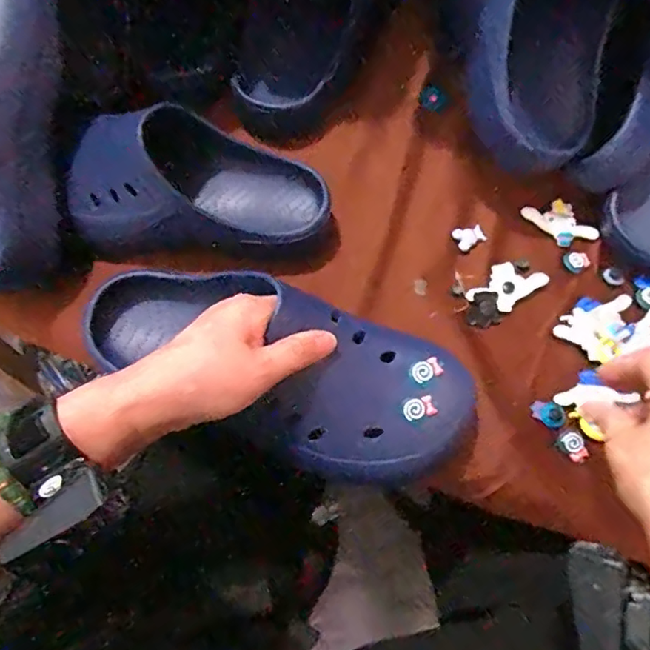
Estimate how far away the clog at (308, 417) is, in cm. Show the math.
Opposite edges: (95, 294), (459, 444)
True size ≈ 26.8 cm
Size in pixels = √((459 - 95)² + (444 - 294)²) = 394 px
Focal length ≈ 570 px
Distance = focal length × true size / size in pixels = 570 × 26.8 / 394 = 38.8 cm
